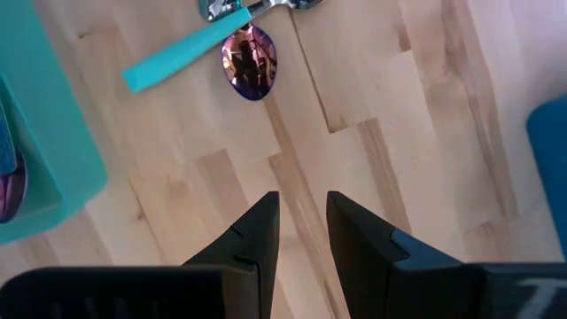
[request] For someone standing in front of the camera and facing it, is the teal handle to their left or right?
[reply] right
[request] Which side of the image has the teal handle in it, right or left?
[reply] left
